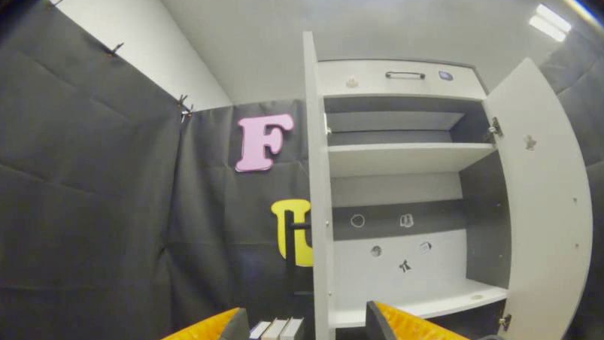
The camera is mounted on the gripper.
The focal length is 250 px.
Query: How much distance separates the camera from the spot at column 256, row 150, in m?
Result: ~1.049m.
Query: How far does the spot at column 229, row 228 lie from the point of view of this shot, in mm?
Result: ~917mm.
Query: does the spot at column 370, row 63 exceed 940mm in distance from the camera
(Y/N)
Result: N.
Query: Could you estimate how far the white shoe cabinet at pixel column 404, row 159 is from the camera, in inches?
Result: ~22.0in.
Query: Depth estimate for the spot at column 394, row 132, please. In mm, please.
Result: ~717mm.
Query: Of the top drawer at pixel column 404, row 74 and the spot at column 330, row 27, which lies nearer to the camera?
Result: The top drawer at pixel column 404, row 74.
